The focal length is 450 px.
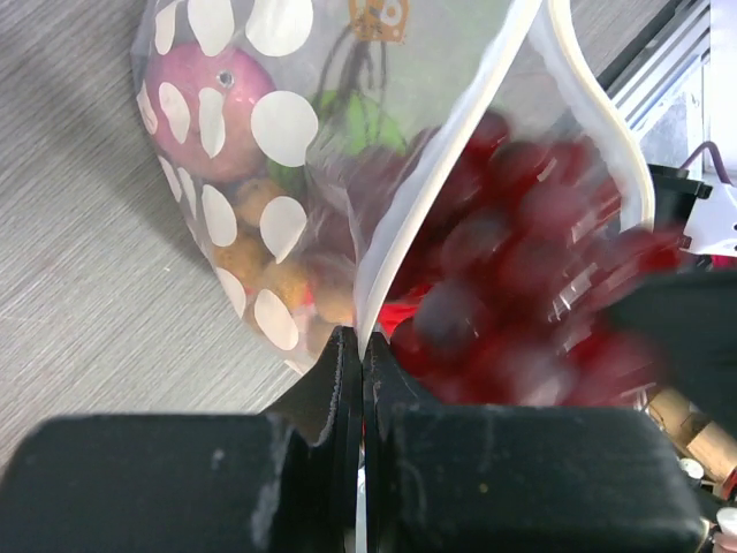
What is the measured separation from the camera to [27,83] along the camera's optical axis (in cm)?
23.8

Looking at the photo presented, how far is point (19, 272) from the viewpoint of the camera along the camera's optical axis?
26.6 centimetres

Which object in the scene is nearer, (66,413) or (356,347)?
(356,347)

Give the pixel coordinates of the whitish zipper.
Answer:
(599, 115)

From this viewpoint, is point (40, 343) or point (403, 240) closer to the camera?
point (403, 240)

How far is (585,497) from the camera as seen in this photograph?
3.0cm

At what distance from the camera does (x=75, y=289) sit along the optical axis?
28.6 cm

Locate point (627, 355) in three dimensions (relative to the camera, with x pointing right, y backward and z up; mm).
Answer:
(72, -126, -21)

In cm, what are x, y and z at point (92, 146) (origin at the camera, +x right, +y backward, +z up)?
(-16.4, -26.4, 7.8)

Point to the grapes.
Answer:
(517,288)

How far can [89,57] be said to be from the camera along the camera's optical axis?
24.9cm

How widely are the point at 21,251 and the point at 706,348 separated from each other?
33.0 cm

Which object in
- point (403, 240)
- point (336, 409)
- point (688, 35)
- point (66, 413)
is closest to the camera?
point (336, 409)

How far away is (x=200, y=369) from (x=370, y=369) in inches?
11.48

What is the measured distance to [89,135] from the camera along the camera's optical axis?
0.262 metres

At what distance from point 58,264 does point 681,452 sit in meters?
1.374

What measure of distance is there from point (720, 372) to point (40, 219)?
326mm

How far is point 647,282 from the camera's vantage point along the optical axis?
0.417ft

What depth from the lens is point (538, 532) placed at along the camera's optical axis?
29 mm
